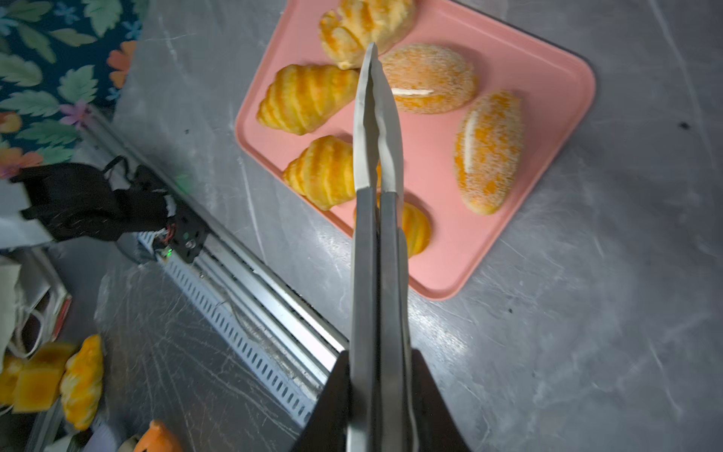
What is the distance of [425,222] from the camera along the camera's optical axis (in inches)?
11.05

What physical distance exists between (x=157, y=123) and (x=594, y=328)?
69.9 centimetres

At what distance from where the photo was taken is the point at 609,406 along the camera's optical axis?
0.24m

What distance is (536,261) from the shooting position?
261mm

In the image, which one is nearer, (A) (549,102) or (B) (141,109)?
(A) (549,102)

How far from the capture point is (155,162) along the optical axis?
46.1 cm

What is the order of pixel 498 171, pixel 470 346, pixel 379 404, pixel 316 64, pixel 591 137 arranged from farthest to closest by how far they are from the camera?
pixel 316 64
pixel 470 346
pixel 591 137
pixel 498 171
pixel 379 404

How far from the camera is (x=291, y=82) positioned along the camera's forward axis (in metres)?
0.30

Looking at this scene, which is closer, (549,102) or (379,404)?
(379,404)

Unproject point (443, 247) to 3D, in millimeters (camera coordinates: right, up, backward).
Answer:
(74, -32, -289)

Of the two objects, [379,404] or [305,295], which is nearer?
[379,404]

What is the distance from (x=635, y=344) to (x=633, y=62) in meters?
0.25

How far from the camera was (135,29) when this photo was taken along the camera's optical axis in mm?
525

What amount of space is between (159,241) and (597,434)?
0.64m

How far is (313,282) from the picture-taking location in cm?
35.1

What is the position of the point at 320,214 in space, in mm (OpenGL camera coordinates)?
(-75, 5, -330)

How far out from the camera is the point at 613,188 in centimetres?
24.0

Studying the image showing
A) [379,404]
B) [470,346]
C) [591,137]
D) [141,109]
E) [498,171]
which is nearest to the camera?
[379,404]

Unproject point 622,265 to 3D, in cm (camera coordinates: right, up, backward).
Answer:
(22.9, -4.2, -23.8)

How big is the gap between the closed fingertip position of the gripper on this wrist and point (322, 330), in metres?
0.28

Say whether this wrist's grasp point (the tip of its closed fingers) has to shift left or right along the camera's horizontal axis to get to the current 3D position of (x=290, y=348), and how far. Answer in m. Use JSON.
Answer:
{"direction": "left", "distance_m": 0.124}

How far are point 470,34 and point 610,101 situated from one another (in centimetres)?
15.2

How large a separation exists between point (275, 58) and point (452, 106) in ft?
0.89

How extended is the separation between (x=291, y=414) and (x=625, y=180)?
47.4 centimetres

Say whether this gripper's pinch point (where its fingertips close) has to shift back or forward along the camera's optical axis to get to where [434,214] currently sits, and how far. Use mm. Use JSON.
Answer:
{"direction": "forward", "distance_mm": 198}

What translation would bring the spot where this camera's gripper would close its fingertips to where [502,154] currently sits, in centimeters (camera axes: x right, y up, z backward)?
(10.8, 10.2, -12.7)

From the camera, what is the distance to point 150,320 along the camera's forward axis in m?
0.46
